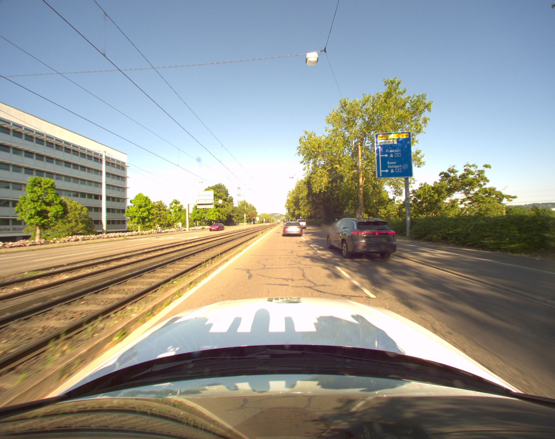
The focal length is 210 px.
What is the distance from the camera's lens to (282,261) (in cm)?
775

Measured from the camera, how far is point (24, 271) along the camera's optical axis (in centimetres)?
738

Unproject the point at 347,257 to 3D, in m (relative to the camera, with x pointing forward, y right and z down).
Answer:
(8.01, 2.56, 1.47)

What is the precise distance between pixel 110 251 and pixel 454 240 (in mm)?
20806

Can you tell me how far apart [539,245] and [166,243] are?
22816 millimetres

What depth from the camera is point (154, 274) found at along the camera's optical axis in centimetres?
701

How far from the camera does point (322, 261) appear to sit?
769cm

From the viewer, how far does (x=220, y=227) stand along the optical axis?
42.6m

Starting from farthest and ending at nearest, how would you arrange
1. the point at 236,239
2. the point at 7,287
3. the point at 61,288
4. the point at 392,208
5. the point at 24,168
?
the point at 24,168
the point at 392,208
the point at 236,239
the point at 7,287
the point at 61,288

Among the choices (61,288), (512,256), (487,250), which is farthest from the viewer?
(487,250)

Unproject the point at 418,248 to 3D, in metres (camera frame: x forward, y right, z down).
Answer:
(10.29, 6.78, 1.47)

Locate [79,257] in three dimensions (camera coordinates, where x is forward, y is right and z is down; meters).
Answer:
(11.43, -11.12, 2.14)

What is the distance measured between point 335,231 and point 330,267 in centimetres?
343

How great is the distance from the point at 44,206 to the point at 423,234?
110 feet

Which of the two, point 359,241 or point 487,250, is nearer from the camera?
point 359,241

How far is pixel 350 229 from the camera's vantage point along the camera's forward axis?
8069 millimetres

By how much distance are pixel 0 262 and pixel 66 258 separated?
280cm

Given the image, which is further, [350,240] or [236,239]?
[236,239]

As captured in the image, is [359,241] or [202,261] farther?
[202,261]

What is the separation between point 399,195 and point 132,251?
28947 mm

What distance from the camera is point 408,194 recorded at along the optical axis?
32639 mm

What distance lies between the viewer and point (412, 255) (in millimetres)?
8513

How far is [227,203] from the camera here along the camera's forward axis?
7423 centimetres
